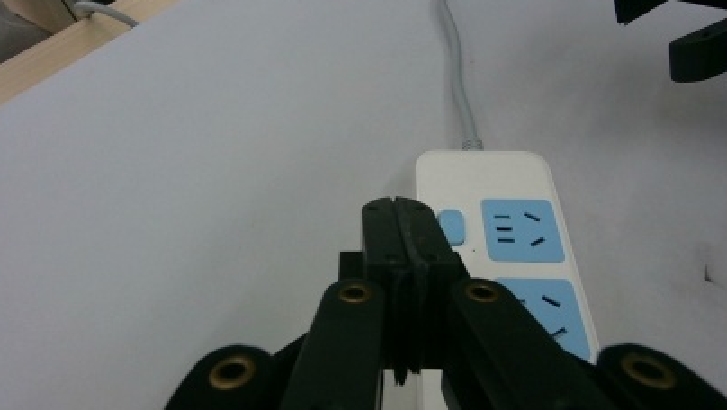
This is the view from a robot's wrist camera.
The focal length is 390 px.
Query: 40 cm — is the power strip at [497, 240] closer than that to the camera?
Result: yes
Query: Pixel [231, 281] vs pixel [22, 137], which is nearer the lens?
Result: pixel [231, 281]
Query: How much distance separates the camera from pixel [281, 124]? In centimeters, please.
Result: 27.5 cm
Query: What distance separates pixel [720, 36] from the camera? In centimeters, please.
Result: 16.1 cm
Query: What is the distance between the camera and pixel [44, 87]? In centimeters, please.
Result: 31.1 cm
Query: Estimate depth: pixel [610, 98]. In centimeters, please.
Result: 27.3 cm
Query: Let me know the depth of pixel [688, 157]. In centimeters, please.
Result: 24.2 cm
